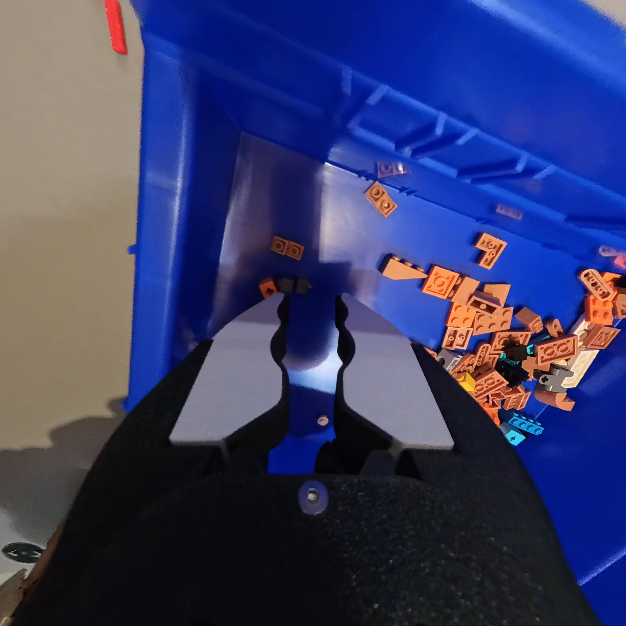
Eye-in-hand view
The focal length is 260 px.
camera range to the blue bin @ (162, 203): 3 inches.
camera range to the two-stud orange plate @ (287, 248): 6 inches.
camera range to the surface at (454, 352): 7 inches.
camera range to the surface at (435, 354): 7 inches.
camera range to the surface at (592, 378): 7 inches.
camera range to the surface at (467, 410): 3 inches.
